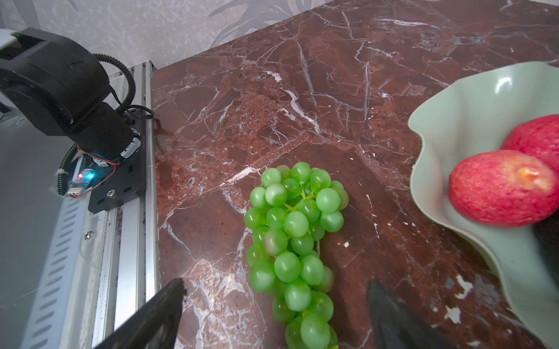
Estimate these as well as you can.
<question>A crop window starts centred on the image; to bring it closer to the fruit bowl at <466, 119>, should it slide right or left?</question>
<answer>Right</answer>
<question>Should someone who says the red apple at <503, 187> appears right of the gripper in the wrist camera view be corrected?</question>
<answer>No</answer>
